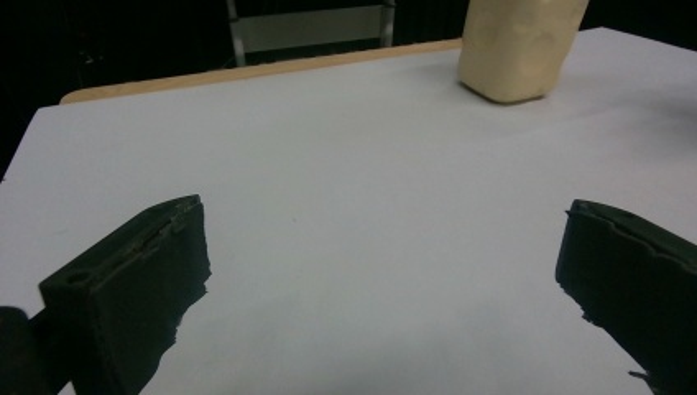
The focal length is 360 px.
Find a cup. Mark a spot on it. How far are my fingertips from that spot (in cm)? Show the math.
Where the fingertips would meet: at (378, 221), depth ≈ 11.4 cm
Cup: at (518, 45), depth ≈ 31.8 cm
Forward = object depth - fingertip depth = 31.8 - 11.4 = 20.4 cm
Right of the fingertips ≈ 14.3 cm
Down from the fingertips ≈ -14.4 cm
Distance = √(forward² + right² + down²) = √(20.4² + 14.3² + (-14.4)²) = 28.8 cm
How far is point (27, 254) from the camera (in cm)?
20.2
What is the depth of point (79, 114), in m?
0.34
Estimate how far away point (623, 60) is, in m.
0.47
